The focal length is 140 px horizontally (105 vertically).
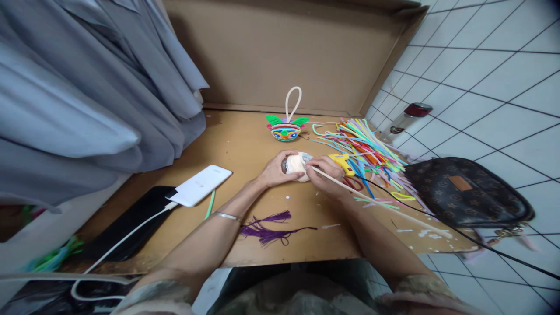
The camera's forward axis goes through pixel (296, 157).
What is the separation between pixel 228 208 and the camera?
0.885 ft

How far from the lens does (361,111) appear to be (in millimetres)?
776

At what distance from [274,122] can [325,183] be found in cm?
31.5

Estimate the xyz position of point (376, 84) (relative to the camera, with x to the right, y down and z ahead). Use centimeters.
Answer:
(39.6, -47.9, 67.4)

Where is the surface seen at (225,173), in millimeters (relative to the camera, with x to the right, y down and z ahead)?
(-194, 58, 377)

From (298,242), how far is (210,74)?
0.899 metres

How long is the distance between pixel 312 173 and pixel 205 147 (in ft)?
1.289

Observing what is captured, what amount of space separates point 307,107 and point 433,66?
50.7 centimetres

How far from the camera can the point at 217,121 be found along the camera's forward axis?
59.5 centimetres

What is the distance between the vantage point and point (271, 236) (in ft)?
0.926

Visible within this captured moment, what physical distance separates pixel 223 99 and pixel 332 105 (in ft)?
1.867

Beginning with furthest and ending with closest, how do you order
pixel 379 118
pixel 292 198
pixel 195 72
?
pixel 379 118
pixel 195 72
pixel 292 198

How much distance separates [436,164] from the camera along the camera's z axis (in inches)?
15.24

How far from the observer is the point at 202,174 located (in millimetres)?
356

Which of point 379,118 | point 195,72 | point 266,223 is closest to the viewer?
point 266,223

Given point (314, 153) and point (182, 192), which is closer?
point (182, 192)

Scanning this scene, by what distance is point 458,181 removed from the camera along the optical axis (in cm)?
33.8

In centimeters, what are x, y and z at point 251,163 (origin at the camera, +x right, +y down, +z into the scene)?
(-14.2, 2.6, 43.6)

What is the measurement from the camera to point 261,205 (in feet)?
1.094

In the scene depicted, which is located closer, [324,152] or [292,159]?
[292,159]

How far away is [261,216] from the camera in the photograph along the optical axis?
12.35 inches

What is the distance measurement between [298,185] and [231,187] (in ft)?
0.599

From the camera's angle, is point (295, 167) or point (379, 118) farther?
point (379, 118)
